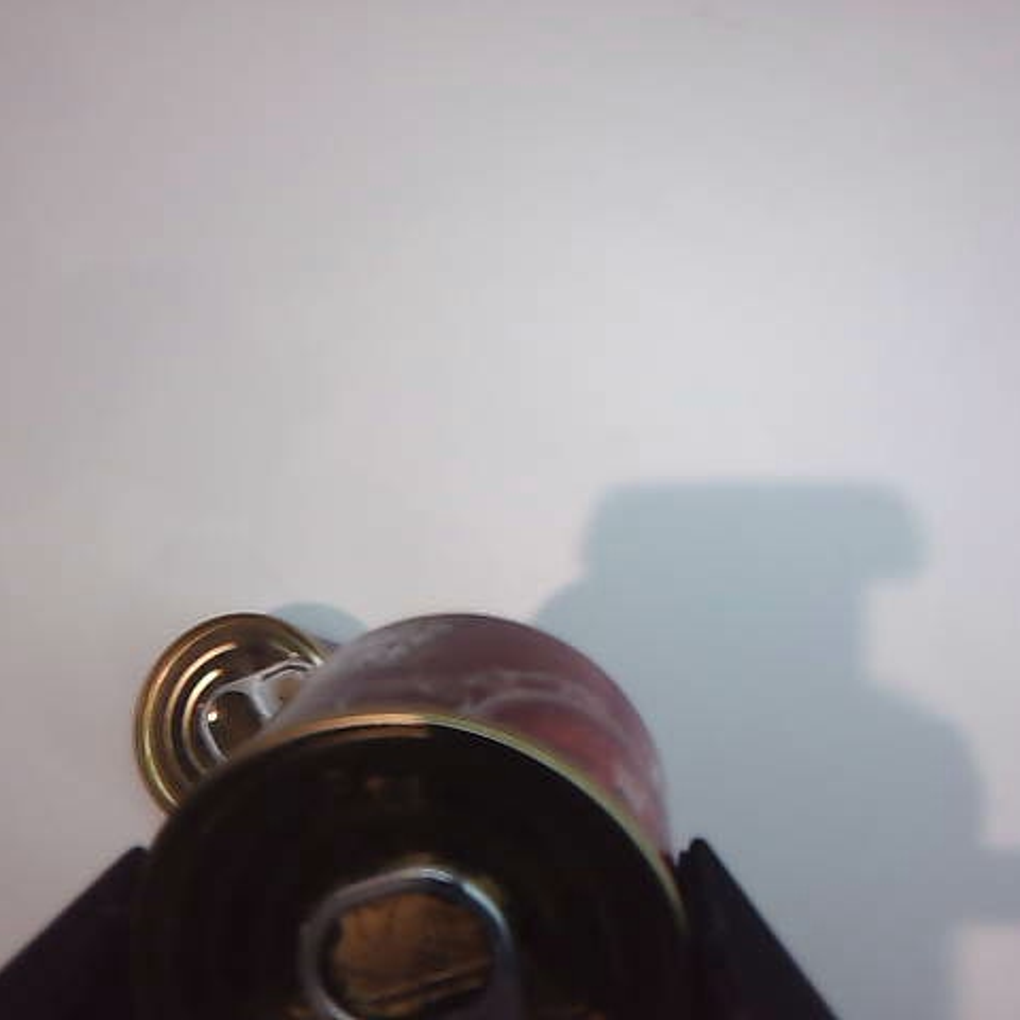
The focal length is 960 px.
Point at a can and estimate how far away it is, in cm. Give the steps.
Pixel: (434, 838)
Opposite edges: (173, 817), (666, 817)
Apparent size = 666 − 173 = 493 px
Real size ≈ 4.7 cm
Distance = focal length × real size / apparent size = 960 × 4.7 / 493 = 9.2 cm
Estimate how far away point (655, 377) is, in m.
0.282
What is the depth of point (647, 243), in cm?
29.2
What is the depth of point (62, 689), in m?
0.288
